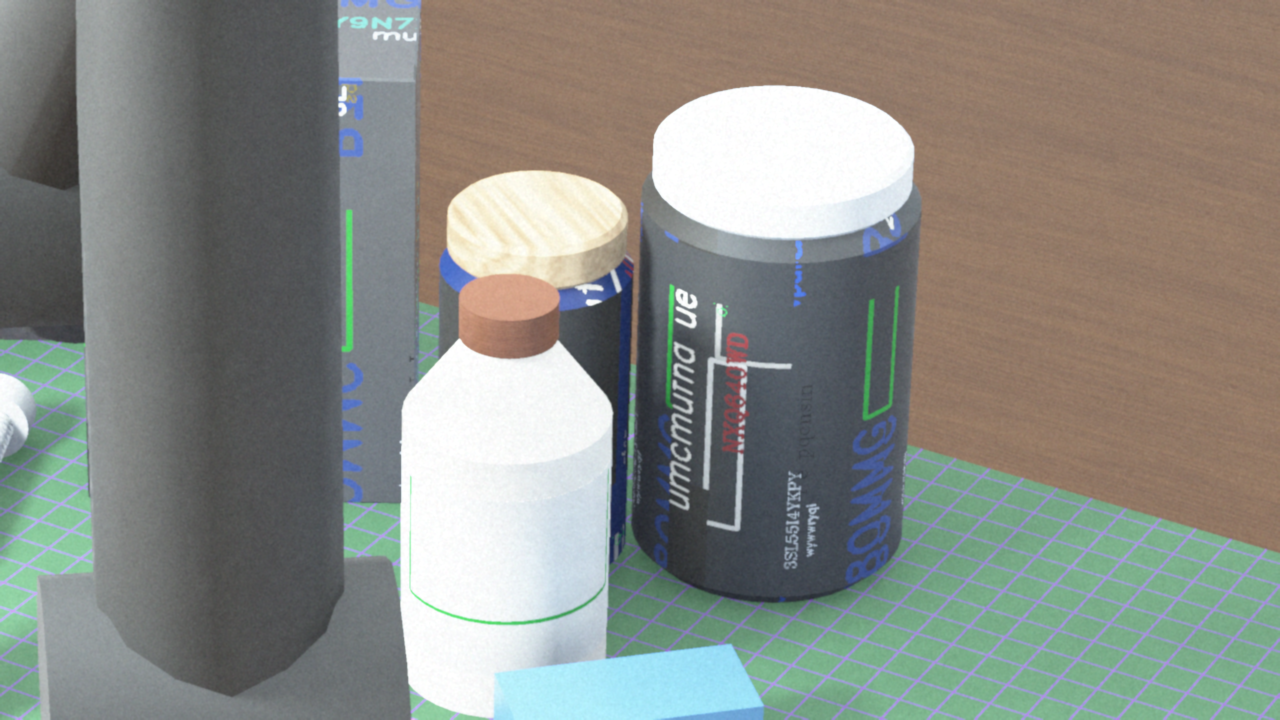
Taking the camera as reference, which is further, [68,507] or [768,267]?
[68,507]

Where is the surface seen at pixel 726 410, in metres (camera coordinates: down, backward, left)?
(0.016, -1.560, -0.027)

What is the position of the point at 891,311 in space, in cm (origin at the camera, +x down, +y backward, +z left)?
(-1.5, -155.9, -7.8)

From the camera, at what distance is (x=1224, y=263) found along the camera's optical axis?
3.36 m

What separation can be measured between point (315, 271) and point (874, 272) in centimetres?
45.6

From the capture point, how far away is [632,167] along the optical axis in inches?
136.39

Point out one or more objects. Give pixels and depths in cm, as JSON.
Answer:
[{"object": "jar", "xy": [775, 343], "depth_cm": 154.5}]

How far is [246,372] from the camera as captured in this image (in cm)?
111.0

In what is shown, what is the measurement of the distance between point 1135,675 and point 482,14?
2.15m

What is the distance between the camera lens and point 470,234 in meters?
1.55

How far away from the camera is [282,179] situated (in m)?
1.09

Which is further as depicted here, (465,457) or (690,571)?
(690,571)

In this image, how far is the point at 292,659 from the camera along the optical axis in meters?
1.14

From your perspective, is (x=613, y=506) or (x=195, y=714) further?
(x=613, y=506)

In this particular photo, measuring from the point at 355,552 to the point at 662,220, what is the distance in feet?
0.52

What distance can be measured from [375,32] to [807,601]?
8.96 inches

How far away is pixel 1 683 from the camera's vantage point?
154.4 cm

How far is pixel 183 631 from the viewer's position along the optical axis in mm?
1135
